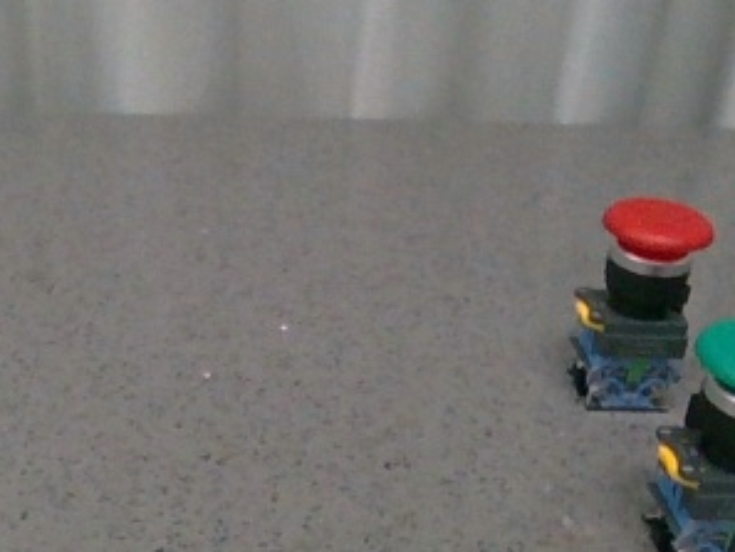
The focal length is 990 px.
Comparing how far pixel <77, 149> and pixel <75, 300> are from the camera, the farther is pixel <77, 149>.
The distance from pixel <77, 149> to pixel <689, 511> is 44.2 centimetres.
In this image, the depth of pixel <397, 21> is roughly 67.4 centimetres.
